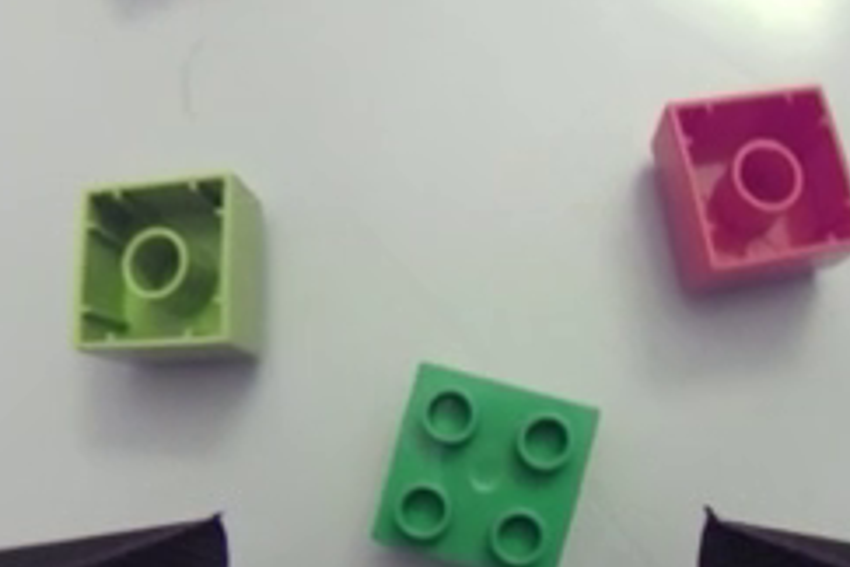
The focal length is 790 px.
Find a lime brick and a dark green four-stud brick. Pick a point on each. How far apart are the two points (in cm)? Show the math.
Lime brick: pixel (162, 264), depth ≈ 14.4 cm
Dark green four-stud brick: pixel (494, 474), depth ≈ 12.9 cm
Difference across the image ≈ 7.2 cm
Depth difference = 14.4 - 12.9 = 1.5 cm
Straight-line distance = sqrt(difference across the image^2 + depth difference^2) = sqrt(7.2^2 + 1.5^2) = 7.4 cm
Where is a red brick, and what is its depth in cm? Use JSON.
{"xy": [760, 180], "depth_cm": 13.7}
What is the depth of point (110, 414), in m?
0.155
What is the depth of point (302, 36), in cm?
16.5
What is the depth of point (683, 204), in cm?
13.8
